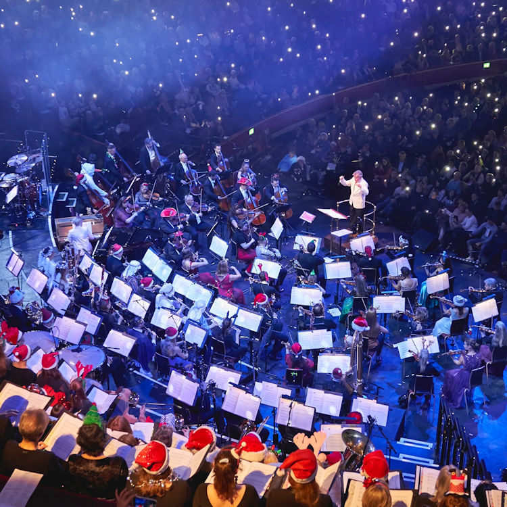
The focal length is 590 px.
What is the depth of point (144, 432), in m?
7.299
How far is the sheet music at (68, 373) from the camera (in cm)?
896.9
